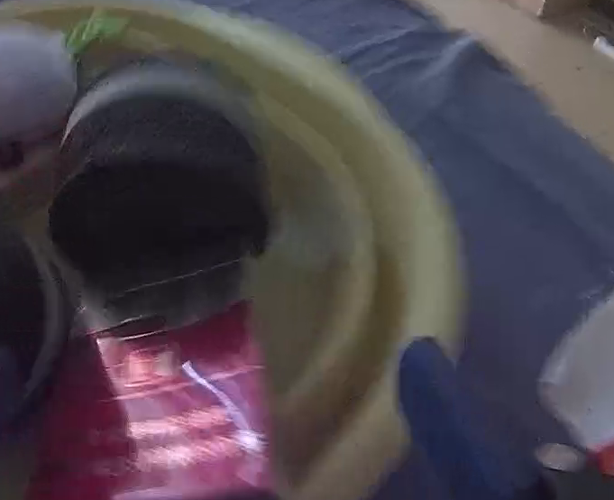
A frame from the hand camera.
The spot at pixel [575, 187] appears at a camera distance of 25.0 cm.
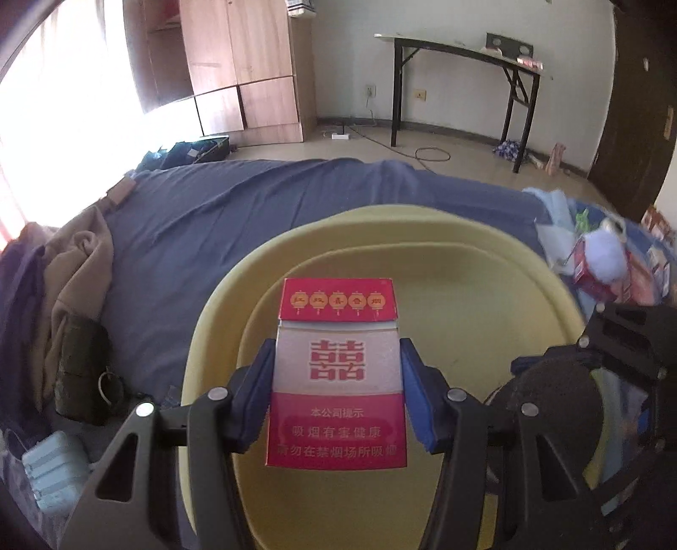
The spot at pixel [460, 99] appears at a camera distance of 128.2 cm.
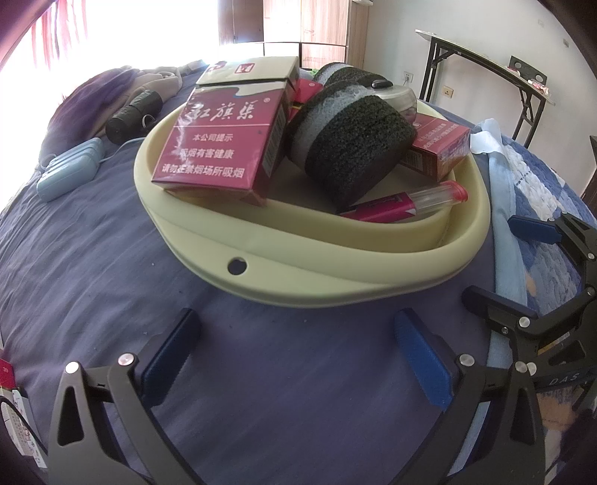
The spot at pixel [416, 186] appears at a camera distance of 13.8 cm.
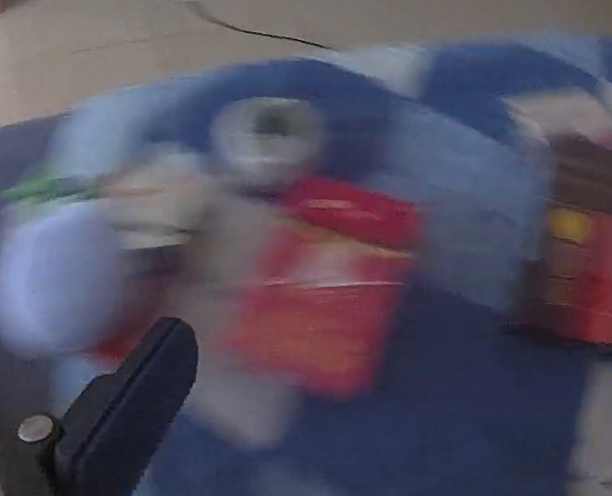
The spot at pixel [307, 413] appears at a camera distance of 18.0 cm.
